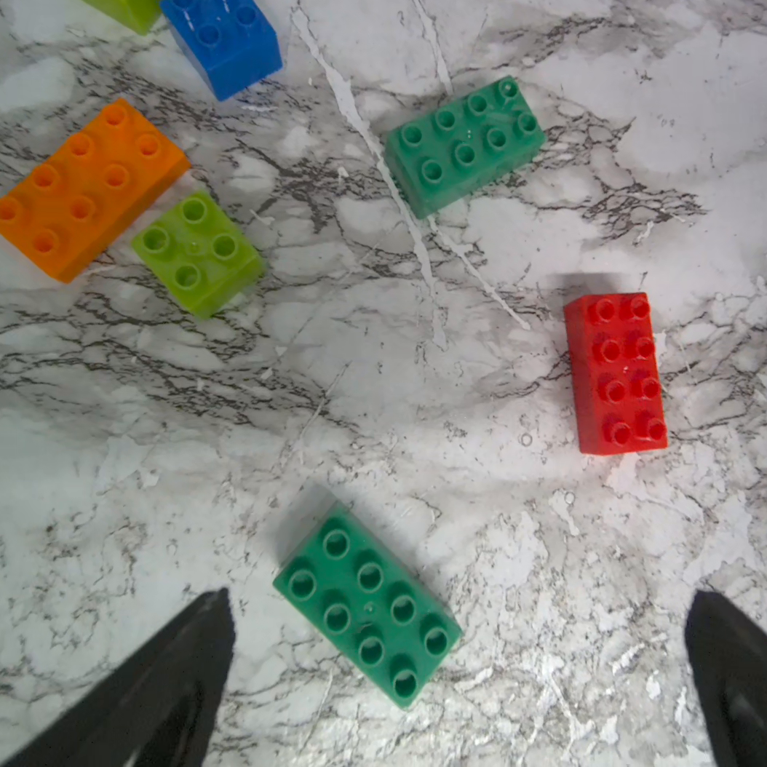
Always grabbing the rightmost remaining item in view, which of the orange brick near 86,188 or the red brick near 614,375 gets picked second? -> the orange brick
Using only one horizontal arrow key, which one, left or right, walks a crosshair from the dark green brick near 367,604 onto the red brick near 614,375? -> right
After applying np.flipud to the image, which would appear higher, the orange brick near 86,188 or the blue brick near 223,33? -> the orange brick
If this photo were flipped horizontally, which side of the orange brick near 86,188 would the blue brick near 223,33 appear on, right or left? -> left
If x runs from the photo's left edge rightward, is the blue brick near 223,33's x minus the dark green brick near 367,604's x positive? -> no
